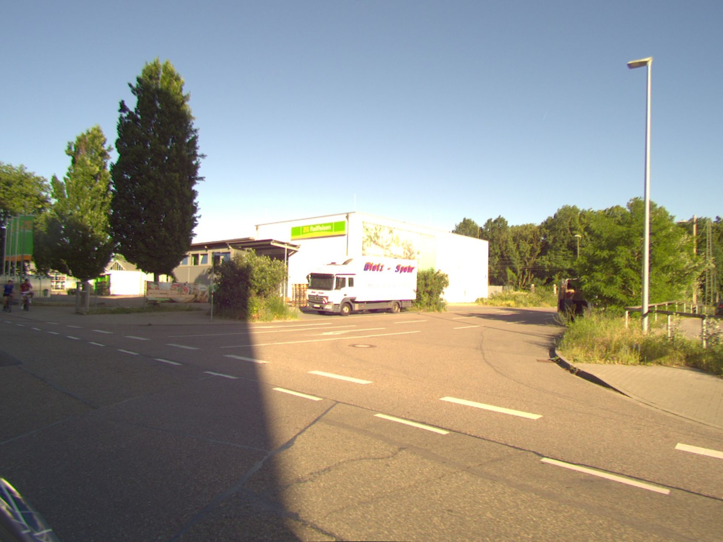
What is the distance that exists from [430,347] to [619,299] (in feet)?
36.1

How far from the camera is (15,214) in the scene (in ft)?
134

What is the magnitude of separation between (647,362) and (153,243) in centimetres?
2447

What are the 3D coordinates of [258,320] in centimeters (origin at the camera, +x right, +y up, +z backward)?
(-494, -233, -2173)

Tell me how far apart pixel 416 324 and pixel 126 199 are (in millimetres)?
17568

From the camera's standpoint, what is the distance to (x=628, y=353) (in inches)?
397

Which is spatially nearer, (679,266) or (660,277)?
(679,266)

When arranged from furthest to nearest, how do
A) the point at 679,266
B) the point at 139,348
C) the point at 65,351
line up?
the point at 679,266, the point at 139,348, the point at 65,351

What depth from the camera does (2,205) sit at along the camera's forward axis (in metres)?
39.8

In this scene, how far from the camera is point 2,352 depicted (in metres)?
9.86

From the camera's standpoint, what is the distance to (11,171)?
43547 mm

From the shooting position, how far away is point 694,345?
10.4m

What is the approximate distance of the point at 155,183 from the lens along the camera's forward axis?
83.5 feet

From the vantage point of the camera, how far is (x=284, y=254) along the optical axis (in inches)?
1787

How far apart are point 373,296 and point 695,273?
18162 mm

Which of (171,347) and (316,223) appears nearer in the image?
(171,347)

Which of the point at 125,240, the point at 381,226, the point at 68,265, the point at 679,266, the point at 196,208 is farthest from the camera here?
the point at 381,226

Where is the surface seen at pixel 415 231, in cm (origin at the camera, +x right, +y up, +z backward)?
(553, 398, -4604)

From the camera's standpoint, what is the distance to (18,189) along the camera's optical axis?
41547 millimetres

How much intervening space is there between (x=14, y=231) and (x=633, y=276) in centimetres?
4490

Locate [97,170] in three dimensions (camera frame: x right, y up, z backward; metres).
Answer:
(-20.97, 7.78, -35.88)

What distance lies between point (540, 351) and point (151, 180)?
72.5ft

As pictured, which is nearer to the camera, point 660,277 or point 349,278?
point 660,277
